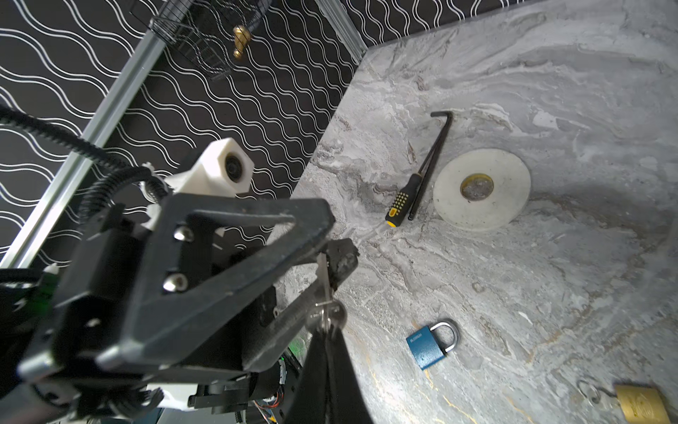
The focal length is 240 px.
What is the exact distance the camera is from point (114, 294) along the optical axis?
8.9 cm

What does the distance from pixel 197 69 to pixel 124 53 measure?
11.9 cm

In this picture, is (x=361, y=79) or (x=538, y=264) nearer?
(x=538, y=264)

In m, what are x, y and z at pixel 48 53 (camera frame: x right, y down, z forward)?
(-0.435, -0.223, 0.370)

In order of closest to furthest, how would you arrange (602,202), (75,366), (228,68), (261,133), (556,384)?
(75,366), (556,384), (602,202), (228,68), (261,133)

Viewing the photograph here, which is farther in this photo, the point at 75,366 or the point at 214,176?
the point at 214,176

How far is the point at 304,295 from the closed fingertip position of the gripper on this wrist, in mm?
30

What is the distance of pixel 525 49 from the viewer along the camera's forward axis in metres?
0.382

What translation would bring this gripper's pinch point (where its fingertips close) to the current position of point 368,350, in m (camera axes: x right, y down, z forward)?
(0.062, 0.150, 0.258)

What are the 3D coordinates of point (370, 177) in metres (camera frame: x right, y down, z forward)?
(0.088, -0.055, 0.486)

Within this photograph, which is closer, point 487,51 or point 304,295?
point 304,295

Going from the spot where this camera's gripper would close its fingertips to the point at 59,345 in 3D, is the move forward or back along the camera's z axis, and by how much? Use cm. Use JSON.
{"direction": "back", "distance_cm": 2.1}

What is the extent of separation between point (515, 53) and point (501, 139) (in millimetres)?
158

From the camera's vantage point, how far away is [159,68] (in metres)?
0.462

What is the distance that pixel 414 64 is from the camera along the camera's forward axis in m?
0.539

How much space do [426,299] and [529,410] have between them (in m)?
0.132

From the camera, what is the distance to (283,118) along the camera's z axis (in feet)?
2.129

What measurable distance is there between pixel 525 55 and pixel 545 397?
1.434 ft

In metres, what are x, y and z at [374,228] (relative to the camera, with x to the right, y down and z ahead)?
(0.085, 0.037, 0.431)

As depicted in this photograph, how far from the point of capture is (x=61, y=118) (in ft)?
1.288

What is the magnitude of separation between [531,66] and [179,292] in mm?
517

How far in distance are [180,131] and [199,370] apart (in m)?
0.530

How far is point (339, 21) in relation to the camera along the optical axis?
2.212ft

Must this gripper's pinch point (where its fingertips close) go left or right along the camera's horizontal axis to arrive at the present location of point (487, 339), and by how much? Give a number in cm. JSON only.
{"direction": "right", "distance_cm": 18.6}

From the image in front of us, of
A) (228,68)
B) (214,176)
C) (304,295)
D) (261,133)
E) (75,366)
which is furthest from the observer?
(261,133)

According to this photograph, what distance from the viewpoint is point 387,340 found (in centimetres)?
34.1

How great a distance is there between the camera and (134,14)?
41.7 cm
